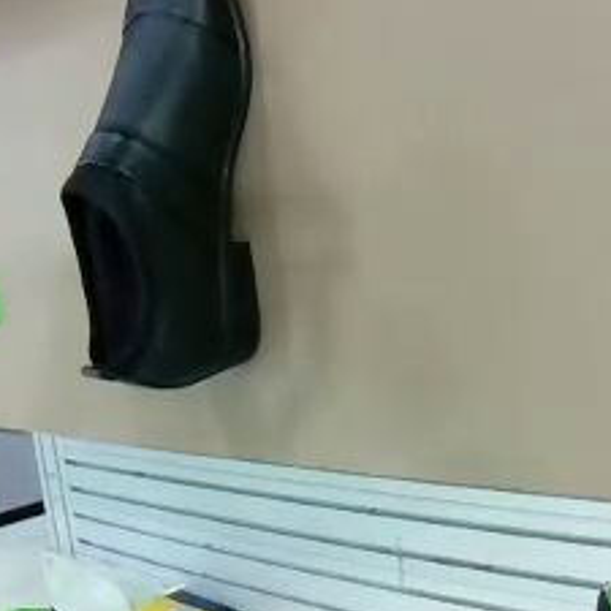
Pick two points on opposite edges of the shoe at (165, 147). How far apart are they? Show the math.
True size ≈ 8.5 cm
Edge pixels: (84, 150), (238, 146)
Size in the image = sqrt((238 - 84)^2 + (150 - 146)^2) = 154 px
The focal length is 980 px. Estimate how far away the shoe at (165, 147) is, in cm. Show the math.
Depth = focal length * true size / size in the image = 980 * 8.5 / 154 = 54.1 cm
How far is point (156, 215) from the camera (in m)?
0.51
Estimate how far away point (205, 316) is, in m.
0.54
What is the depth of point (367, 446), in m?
0.53
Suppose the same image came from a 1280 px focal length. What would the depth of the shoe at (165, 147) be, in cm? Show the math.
Depth = focal length * true size / size in the image = 1280 * 8.5 / 154 = 70.6 cm
